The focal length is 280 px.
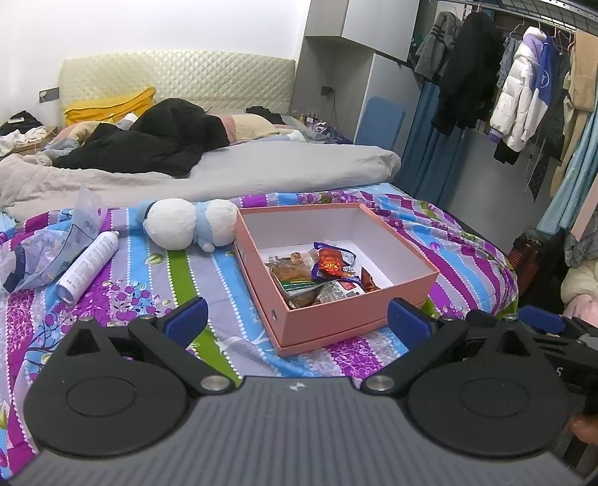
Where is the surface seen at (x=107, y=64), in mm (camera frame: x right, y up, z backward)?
(-1281, 1139, -1282)

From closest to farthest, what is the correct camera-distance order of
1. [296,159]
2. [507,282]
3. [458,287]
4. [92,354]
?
[92,354]
[458,287]
[507,282]
[296,159]

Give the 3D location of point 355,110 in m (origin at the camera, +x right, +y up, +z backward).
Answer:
(0.465, 1.021, -2.119)

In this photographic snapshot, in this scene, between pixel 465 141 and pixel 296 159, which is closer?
pixel 296 159

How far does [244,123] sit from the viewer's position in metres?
1.347

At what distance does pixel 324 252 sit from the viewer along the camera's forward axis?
0.642 m

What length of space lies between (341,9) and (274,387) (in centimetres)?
218.9

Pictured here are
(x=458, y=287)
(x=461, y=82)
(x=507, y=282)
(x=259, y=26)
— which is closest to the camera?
(x=458, y=287)

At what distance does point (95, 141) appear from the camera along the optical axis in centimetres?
72.4

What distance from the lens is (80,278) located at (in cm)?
42.5

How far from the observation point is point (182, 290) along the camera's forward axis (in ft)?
1.720

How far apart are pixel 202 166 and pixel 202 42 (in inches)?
54.44

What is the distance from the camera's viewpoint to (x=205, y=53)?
1.612 m

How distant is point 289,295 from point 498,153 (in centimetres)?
185.6

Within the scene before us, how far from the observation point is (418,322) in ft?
0.349

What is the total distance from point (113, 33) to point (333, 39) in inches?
64.70

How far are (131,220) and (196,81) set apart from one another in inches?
60.62

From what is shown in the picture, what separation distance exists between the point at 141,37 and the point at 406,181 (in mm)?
2724

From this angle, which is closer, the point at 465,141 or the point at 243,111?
the point at 243,111

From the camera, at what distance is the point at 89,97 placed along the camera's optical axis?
1.312 metres

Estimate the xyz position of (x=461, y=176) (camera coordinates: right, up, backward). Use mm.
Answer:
(1535, 547, -2280)

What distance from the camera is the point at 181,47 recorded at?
1.548 m

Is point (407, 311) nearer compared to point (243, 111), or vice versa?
point (407, 311)
